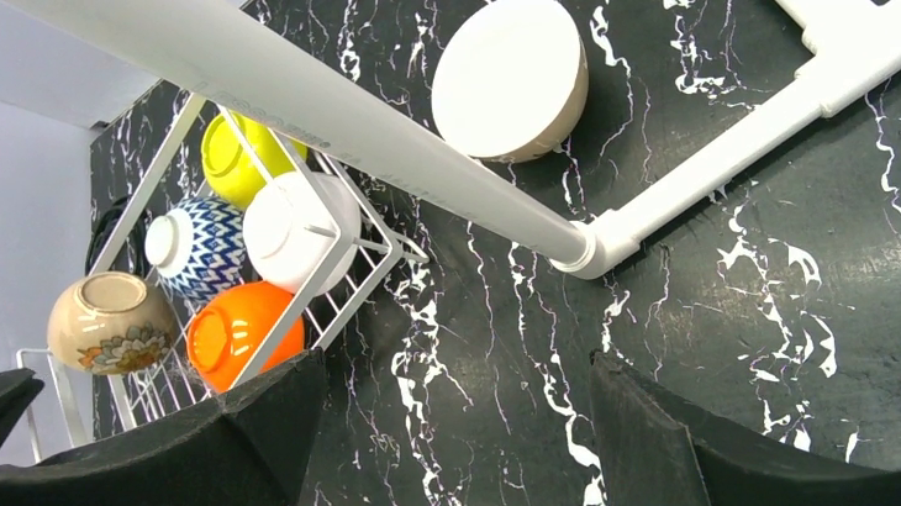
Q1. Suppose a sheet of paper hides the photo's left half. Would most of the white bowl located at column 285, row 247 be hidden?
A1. yes

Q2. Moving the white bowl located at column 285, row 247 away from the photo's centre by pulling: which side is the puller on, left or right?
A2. left

